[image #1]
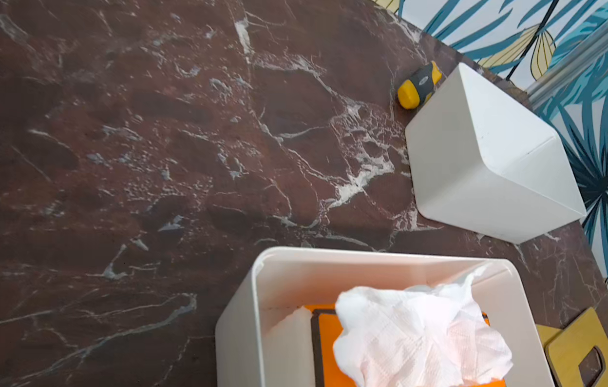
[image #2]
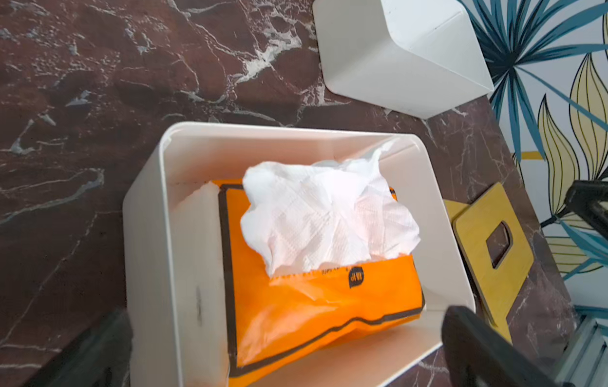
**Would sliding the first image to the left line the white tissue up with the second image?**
yes

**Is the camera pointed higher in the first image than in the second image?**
yes

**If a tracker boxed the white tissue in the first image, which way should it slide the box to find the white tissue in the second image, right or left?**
left

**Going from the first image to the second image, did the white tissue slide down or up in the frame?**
up

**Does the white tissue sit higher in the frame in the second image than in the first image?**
yes

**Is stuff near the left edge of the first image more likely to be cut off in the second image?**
yes

